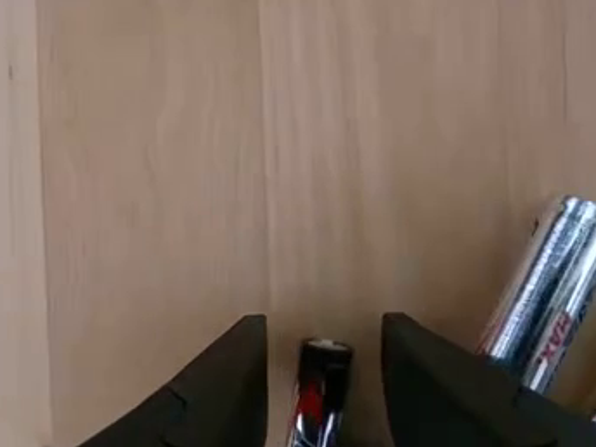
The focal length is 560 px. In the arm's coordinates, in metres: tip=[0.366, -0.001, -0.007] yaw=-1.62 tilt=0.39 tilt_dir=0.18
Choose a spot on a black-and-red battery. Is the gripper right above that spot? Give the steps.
Black-and-red battery: pixel (321, 427)
Where the gripper would land: (337, 338)
Error right in the picture ~ -0.003 m
Error up in the picture ~ -0.015 m
Picture right, in the arm's axes = (cos(yaw), sin(yaw)) = (cos(-1.62), sin(-1.62)) = (-0.049, -0.999)
Picture up, in the arm's axes = (-sin(yaw), cos(yaw)) = (0.999, -0.049)
Move = error right * picture right + error up * picture up = -0.003 * (-0.049, -0.999) + (-0.015) * (0.999, -0.049) = (-0.015, 0.004) m
Goal = tip + move = (0.366, -0.001) + (-0.015, 0.004) = (0.351, 0.003) m
Length of the move = sqrt((-0.015)**2 + 0.004**2) = 0.016 m
Lined up (within 0.02 m)? 0.016 < 0.02, so yes
